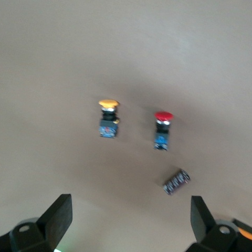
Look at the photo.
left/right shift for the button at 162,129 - 5 cm to the right.
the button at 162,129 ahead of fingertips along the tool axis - 27 cm.
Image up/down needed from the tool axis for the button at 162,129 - Up.
